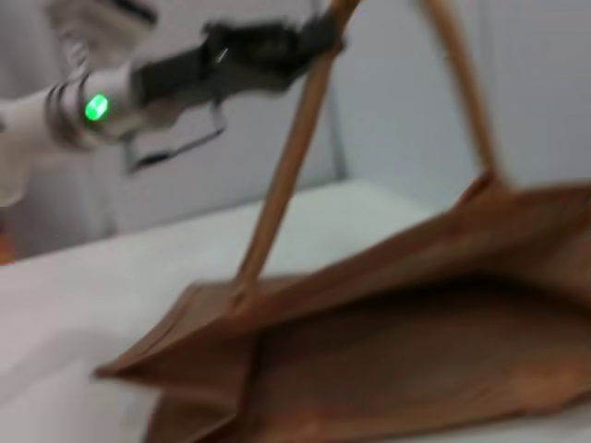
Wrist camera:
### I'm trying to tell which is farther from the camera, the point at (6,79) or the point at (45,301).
I think the point at (6,79).

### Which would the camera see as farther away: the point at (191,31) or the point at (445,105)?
The point at (191,31) is farther.

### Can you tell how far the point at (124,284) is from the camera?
I'd estimate 670 mm.

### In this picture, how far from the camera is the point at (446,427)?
It's roughly 339 mm from the lens.

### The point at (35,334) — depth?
It's 566 mm away.

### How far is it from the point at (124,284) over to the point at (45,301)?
~86 mm

